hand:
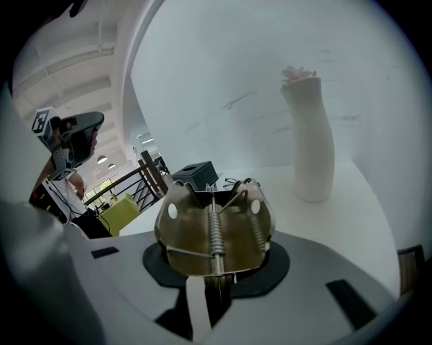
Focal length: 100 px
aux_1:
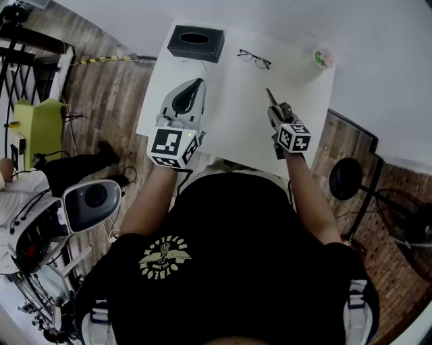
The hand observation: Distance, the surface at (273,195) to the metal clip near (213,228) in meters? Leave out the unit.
0.212

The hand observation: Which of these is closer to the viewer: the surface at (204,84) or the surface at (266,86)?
surface at (266,86)

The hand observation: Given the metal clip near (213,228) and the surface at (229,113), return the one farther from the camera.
surface at (229,113)

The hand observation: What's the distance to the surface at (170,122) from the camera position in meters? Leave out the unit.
0.650

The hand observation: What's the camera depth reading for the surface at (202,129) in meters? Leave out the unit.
0.502

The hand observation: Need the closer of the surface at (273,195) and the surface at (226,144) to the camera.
surface at (273,195)

